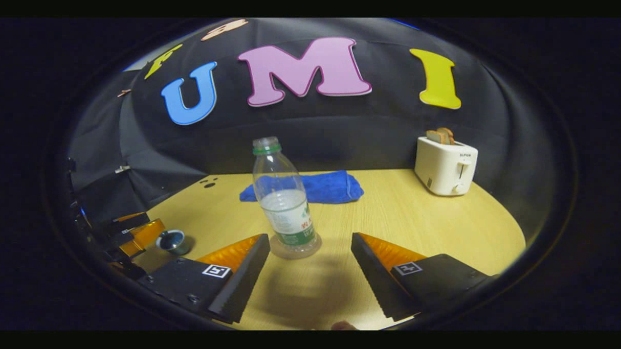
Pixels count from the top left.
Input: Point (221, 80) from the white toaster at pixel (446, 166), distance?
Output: Around 69.3 centimeters, point to point.
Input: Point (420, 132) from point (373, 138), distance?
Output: Around 16.7 centimeters, point to point.
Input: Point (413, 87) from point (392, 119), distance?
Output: Around 13.5 centimeters, point to point.
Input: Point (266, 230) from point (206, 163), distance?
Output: Around 51.9 centimeters, point to point.
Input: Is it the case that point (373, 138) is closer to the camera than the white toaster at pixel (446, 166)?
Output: no
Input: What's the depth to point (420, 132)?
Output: Close to 42.0 centimeters.
